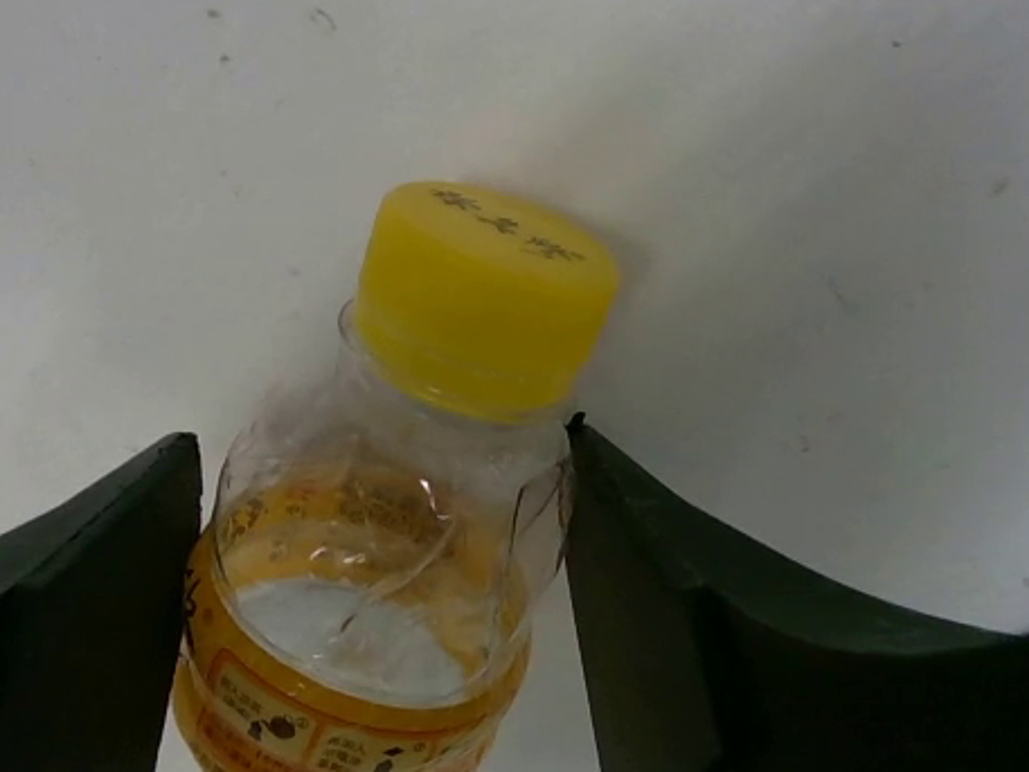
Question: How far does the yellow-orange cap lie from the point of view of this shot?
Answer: Around 109 mm

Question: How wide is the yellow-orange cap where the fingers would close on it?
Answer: Around 32 mm

